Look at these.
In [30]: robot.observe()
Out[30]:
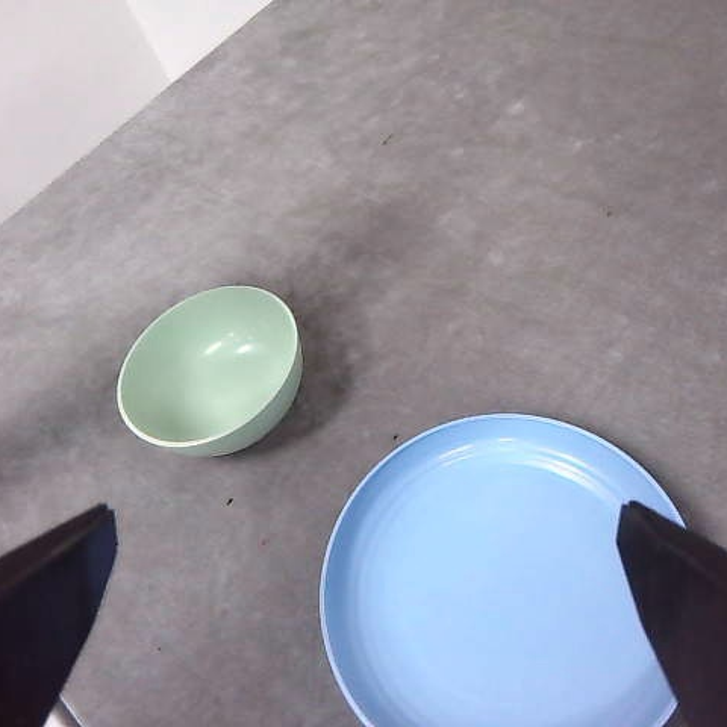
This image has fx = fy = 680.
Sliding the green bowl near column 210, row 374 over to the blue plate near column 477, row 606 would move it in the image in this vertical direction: down.
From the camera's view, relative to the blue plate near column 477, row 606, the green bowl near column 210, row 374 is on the left.
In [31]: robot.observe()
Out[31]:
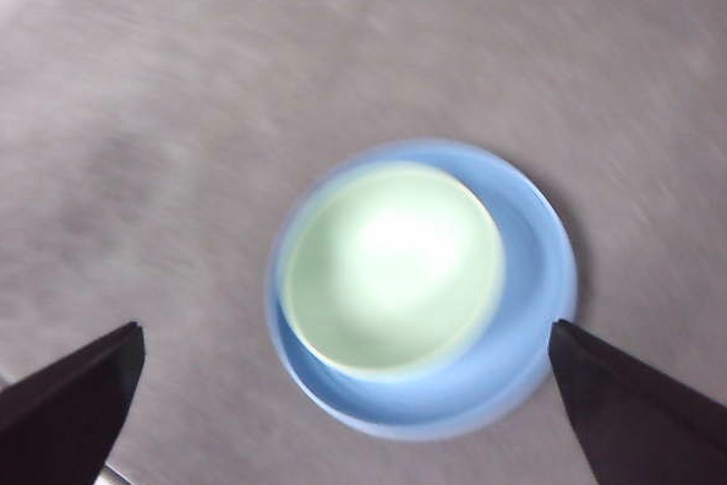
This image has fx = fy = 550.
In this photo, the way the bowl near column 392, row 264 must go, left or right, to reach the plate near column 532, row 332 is right.
